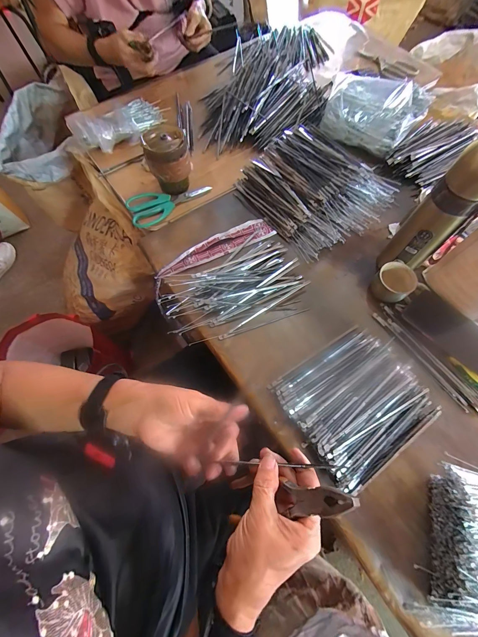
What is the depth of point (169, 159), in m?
0.508
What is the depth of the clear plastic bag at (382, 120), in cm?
62.6
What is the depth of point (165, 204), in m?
0.563
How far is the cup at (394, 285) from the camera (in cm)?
47.0
